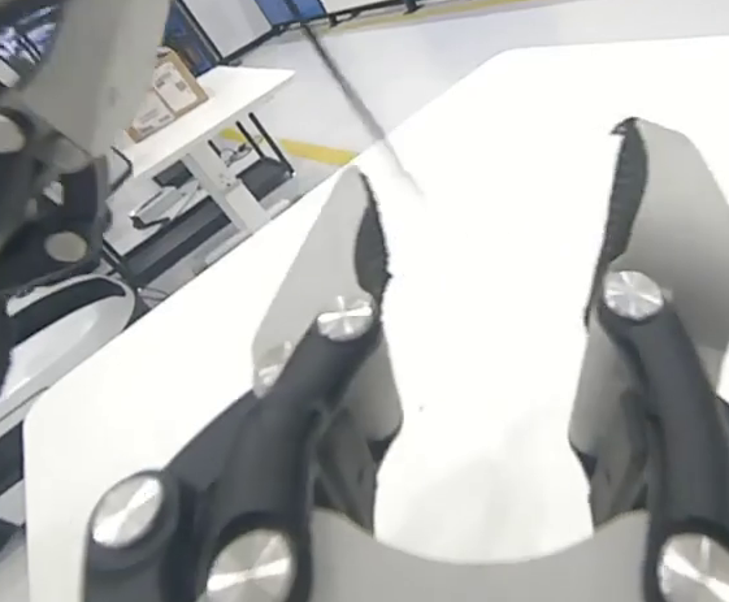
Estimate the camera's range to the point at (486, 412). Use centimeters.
30.2 centimeters
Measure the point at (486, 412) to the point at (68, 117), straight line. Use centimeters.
22.3 centimeters
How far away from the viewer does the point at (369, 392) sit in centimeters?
8.9 centimeters
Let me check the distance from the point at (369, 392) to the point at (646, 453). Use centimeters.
3.9 centimeters
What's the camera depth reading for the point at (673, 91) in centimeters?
37.0 centimeters
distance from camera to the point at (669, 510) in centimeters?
6.1 centimeters
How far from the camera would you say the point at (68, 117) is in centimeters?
14.5 centimeters
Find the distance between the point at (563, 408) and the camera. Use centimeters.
27.5 centimeters
